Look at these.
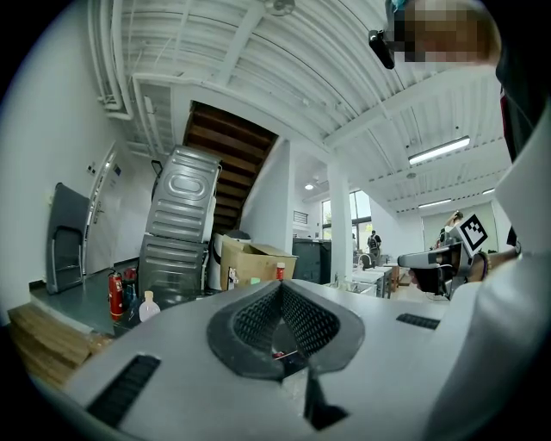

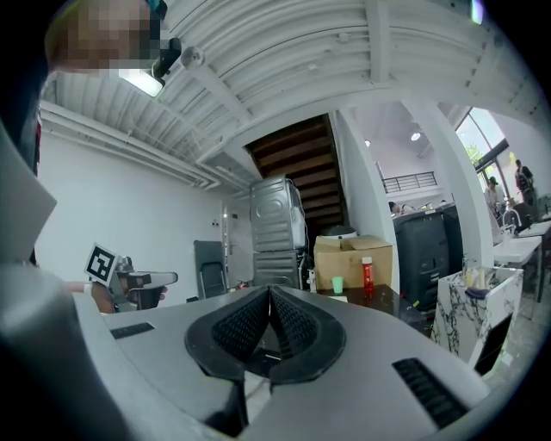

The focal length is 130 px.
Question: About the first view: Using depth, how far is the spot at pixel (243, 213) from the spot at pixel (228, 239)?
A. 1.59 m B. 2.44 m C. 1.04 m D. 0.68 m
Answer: A.

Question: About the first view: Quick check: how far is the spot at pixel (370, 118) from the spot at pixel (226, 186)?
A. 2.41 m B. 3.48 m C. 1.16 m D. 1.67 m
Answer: A.

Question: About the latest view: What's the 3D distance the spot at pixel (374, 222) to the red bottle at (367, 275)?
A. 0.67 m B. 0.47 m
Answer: A.

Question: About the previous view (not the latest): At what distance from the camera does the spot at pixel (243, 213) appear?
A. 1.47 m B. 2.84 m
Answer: B.

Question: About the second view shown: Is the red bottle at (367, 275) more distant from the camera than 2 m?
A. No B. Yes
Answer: A.

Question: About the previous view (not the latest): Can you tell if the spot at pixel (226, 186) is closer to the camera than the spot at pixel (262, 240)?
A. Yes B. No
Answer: B.

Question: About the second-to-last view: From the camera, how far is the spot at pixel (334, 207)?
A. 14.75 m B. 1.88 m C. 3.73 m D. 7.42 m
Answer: B.

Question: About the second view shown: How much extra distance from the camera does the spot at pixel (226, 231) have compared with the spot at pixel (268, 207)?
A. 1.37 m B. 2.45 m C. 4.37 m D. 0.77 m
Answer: A.

